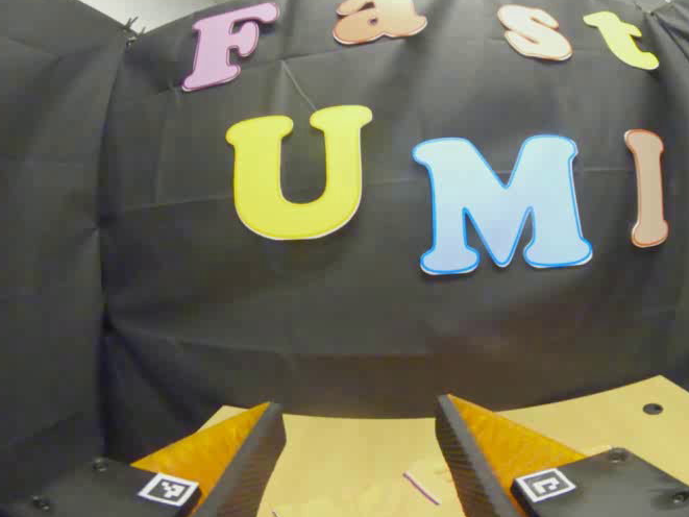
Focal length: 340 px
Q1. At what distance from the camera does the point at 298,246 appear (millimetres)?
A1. 781

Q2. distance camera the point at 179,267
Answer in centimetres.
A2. 83.6

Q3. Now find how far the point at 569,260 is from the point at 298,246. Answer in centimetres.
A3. 64.4

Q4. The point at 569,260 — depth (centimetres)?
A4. 64.5

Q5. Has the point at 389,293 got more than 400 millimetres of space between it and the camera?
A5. Yes

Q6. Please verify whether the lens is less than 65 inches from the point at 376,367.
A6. Yes

